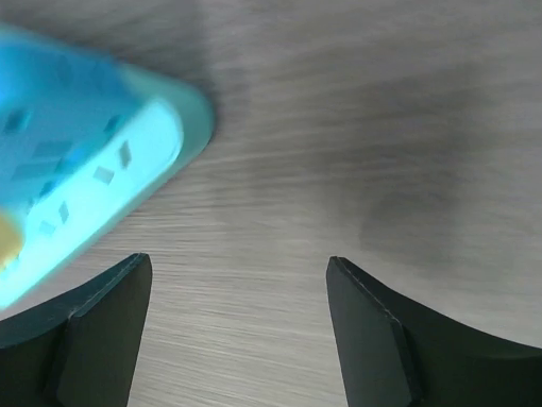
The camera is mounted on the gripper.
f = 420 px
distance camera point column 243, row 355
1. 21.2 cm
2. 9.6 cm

1

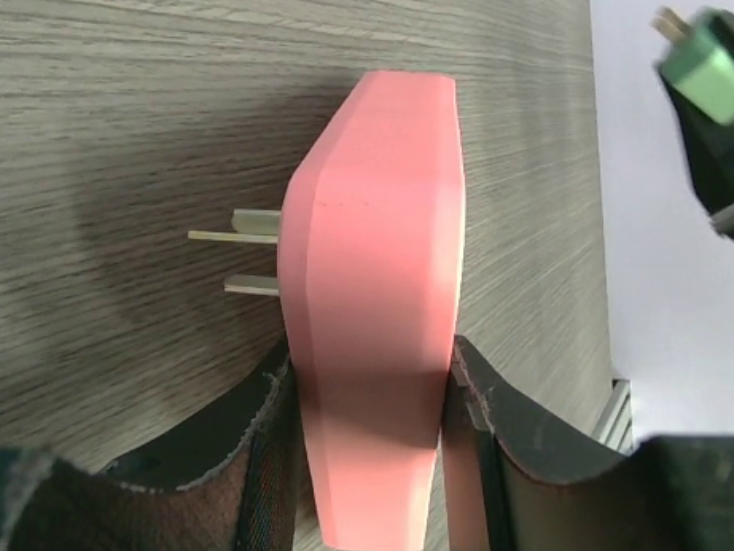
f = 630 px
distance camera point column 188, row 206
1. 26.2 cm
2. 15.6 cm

2

